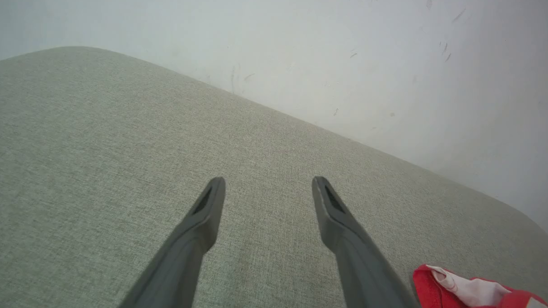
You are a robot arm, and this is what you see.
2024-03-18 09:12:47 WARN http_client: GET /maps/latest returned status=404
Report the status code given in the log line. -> The log line gives a status code of 404.
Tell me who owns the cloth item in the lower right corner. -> Can't tell from the photo.
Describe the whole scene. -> Two dark gripper fingers reach in from the bottom over a plain, greyish-green textured surface. A red and white item that looks like fabric is partly visible at the lower right. A pale wall with a few scuff marks rises behind the surface.
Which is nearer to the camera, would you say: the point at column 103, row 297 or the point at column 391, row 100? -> The point at column 103, row 297.
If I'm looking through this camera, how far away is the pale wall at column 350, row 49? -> 0.463 m.
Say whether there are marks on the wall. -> Yes, a few scuffs.
